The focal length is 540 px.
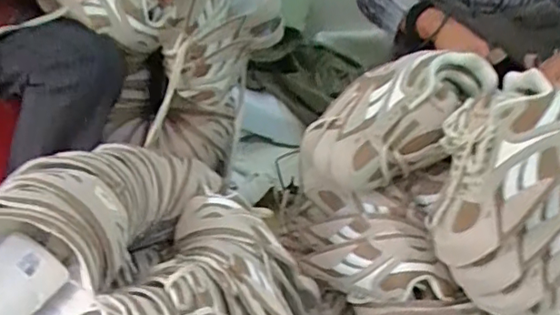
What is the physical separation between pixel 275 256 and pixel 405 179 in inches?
9.23

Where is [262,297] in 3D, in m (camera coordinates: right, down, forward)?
(-0.022, 0.170, 0.658)

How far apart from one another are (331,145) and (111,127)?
48.5cm

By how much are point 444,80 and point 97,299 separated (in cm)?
51.3

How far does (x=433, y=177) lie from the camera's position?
0.813 m

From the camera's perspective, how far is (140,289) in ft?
2.041

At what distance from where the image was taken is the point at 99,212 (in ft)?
2.109

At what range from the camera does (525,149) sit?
1.998 feet

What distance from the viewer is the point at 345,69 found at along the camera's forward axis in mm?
1556

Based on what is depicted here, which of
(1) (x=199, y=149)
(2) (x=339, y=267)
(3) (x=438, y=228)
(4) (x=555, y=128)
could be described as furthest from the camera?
(1) (x=199, y=149)

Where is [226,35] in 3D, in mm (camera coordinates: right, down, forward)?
(-83, -189, 837)

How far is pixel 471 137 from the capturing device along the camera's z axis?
654mm

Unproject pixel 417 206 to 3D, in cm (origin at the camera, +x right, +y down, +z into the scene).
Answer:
(20.9, 7.4, 81.6)

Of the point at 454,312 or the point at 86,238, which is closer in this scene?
the point at 86,238

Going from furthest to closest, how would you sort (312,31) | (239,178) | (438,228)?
(312,31)
(239,178)
(438,228)

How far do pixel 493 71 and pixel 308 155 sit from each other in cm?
29.0

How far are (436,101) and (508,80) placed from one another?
0.092 m

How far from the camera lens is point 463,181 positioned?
0.666m

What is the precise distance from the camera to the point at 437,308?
2.364ft

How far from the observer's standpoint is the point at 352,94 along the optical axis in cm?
79.1

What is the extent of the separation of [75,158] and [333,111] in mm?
368

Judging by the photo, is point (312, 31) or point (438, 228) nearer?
point (438, 228)
